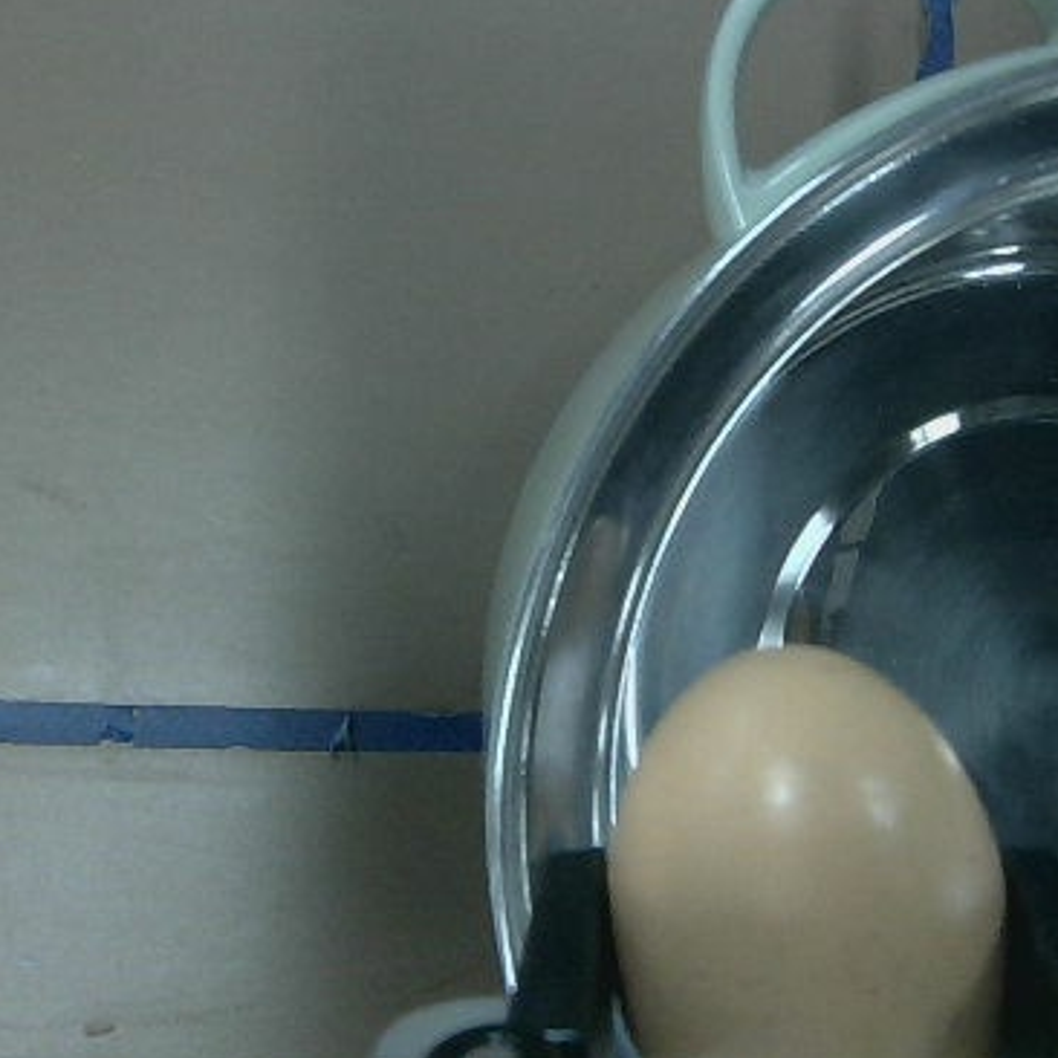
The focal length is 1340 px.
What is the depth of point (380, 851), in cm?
32.4
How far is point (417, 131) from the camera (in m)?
0.324
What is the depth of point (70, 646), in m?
0.316
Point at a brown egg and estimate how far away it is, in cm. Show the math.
Location: (807, 871)
Edge pixels: (611, 896), (1004, 896)
Size in pixels = 1004 - 611 = 393 px
True size ≈ 4.2 cm
Depth = focal length * true size / size in pixels = 1340 * 4.2 / 393 = 14.3 cm
